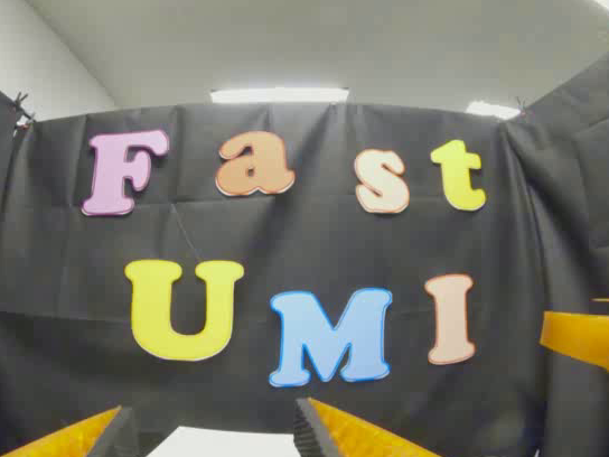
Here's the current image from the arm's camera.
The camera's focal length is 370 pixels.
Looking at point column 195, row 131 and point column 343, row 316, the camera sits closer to point column 343, row 316.
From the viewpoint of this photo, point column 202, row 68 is 2.98 m away.
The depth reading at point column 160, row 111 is 1.26 m.
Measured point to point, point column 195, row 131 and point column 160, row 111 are 0.20 m apart.
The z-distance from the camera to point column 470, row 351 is 1.04 m.
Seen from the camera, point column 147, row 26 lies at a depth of 2.35 m.
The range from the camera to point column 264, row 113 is 1.30 m.
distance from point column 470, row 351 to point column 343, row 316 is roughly 0.48 m
